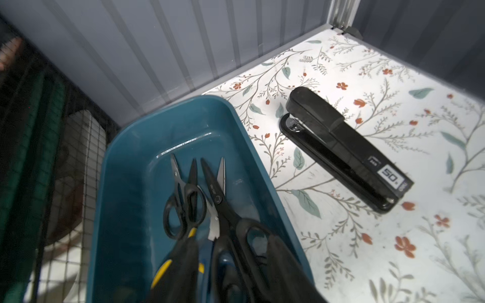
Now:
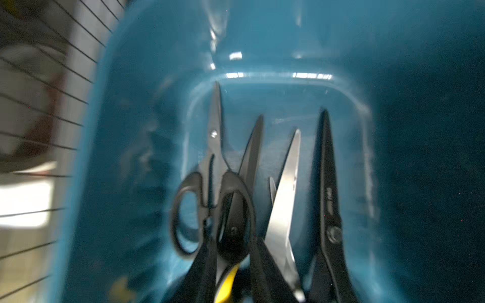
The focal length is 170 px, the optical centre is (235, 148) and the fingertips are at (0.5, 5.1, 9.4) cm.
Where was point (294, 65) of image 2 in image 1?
[192, 136]
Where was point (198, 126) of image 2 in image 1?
[153, 181]
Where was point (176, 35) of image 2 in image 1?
[135, 148]
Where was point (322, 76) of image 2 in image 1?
[206, 134]
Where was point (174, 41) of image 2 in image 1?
[135, 150]
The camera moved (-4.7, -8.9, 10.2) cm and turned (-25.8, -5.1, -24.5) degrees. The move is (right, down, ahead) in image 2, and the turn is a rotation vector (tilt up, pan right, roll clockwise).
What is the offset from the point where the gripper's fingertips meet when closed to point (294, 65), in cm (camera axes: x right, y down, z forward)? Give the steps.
In image 1: (192, 136)
Lens distortion: small
Corrected for the turn = (192, 136) rotated by (25.8, 5.1, 24.5) degrees = (230, 37)
Parallax in x = 230 − 294 = -64 px
Pixels from centre = 230 − 235 = -5 px
Depth = (focal length × move right − pixels from centre × move ahead) / parallax = (170 × (-4.7) − (-5) × 10.2) / (-64) = (-799 − (-51)) / (-64) = -748 / (-64) = 11.7 cm
Right of the camera ≈ 4.1 cm
Down from the camera ≈ -5.3 cm
Offset = (right, down, depth) − fingertips = (4.1, -5.3, 11.7) − (0.5, 5.1, 9.4) = (3.6, -10.4, 2.3) cm
Would the fingertips close on that exact spot? no
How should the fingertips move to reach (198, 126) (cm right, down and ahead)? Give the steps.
In image 1: (153, 181)
Lens distortion: small, but non-square pixels can throw off triangulation
Estimated depth ≈ 12.5 cm
Right of the camera = (x − centre x) × depth / focal length = (198 − 235) × 12.5 / 170 = -2.7 cm
Down from the camera = (y − centre y) × depth / focal length = (126 − 148) × 12.5 / 170 = -1.6 cm
Offset = (right, down, depth) − fingertips = (-2.7, -1.6, 12.5) − (0.5, 5.1, 9.4) = (-3.2, -6.7, 3.1) cm
Would the fingertips close on that exact spot? no
